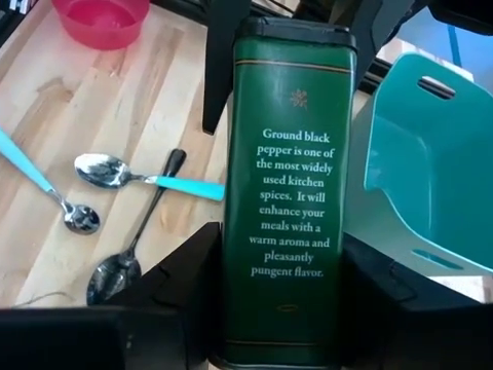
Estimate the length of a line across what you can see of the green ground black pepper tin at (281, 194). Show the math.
Physical size ~ 2.7 cm
Edges: (225, 192), (343, 198)
Size in pixels = sqrt((343 - 225)**2 + (198 - 192)**2) = 118 px
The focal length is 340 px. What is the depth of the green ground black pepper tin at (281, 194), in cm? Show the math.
Depth = focal length * physical size / size in pixels = 340 * 2.7 / 118 = 7.8 cm
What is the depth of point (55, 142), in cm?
36.6
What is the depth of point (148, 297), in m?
0.06
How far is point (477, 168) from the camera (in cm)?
46.4
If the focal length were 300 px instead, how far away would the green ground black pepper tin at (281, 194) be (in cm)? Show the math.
Depth = focal length * physical size / size in pixels = 300 * 2.7 / 118 = 6.9 cm
